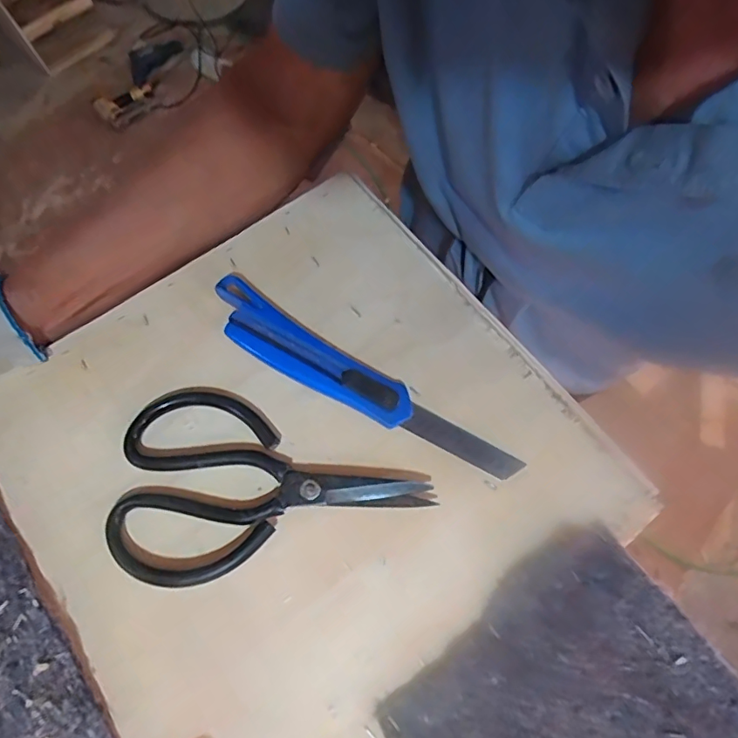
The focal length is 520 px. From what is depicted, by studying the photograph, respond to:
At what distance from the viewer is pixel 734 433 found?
144.3 cm

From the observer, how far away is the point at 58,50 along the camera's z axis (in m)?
2.26

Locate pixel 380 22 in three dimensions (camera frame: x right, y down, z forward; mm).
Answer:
(6, -191, 284)

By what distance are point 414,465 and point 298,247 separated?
0.599 ft

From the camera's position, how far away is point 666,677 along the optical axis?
288 mm

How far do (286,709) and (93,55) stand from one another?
2740mm

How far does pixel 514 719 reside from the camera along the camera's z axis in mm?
276

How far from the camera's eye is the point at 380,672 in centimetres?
28.7

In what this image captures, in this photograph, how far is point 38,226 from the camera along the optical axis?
191.0 cm

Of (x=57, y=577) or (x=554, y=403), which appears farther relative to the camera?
(x=554, y=403)

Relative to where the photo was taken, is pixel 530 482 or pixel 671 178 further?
pixel 530 482

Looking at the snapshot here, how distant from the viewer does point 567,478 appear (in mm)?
329

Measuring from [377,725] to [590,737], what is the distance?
0.372ft

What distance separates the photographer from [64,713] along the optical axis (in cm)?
26.9

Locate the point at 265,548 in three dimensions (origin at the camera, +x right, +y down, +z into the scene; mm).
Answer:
(-61, 105, 302)

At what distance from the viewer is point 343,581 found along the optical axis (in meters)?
0.30

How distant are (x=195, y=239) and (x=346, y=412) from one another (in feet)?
0.56

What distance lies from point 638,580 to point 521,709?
10.0cm

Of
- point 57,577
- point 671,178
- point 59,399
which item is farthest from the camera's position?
point 59,399

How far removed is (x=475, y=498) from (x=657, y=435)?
1365mm

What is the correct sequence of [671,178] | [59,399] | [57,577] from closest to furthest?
[671,178], [57,577], [59,399]

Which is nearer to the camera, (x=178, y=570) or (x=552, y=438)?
(x=178, y=570)

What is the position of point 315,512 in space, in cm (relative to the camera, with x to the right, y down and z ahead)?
(-3.2, 8.6, 31.0)
